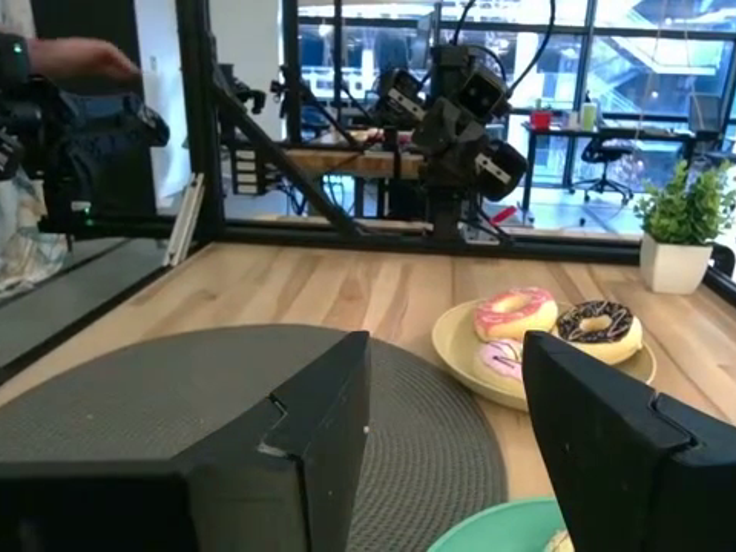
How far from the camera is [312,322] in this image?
1.766 ft

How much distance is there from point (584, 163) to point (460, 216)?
4.009 metres

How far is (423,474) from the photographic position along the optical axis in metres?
0.328

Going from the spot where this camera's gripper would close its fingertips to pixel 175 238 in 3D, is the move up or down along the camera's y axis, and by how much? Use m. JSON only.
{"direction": "up", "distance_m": 0.069}

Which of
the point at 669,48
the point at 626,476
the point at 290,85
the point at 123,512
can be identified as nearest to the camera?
the point at 123,512

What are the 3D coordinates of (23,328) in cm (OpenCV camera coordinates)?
(-33.5, 5.2, 51.3)

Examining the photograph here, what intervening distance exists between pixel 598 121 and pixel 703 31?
1.017m

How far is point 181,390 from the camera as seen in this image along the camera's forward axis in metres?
0.418

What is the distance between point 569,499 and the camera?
8.5cm

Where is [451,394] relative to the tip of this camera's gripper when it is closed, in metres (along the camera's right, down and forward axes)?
(0.050, 0.081, 0.303)

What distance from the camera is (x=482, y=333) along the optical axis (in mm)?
476

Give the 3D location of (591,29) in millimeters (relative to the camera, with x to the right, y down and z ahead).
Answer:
(1865, -2059, 3978)

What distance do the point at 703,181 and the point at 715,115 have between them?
14.134 feet

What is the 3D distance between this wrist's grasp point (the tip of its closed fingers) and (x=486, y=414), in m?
0.303

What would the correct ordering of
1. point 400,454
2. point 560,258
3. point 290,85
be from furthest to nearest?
1. point 290,85
2. point 560,258
3. point 400,454

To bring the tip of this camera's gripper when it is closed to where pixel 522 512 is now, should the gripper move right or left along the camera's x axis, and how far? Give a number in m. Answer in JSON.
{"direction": "right", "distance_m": 0.066}

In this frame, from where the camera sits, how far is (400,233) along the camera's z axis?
804 mm

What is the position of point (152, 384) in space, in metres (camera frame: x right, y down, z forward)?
(-0.177, 0.089, 0.428)

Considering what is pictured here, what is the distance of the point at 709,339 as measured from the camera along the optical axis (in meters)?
0.499

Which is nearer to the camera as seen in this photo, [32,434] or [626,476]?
[626,476]

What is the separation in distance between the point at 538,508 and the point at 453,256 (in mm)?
493

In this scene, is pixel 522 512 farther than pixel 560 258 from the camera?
No

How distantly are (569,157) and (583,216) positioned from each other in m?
0.622

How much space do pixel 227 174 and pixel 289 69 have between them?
157.6 cm

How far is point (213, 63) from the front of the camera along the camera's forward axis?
722mm

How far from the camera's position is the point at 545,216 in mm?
3907

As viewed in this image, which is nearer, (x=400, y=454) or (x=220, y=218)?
(x=400, y=454)
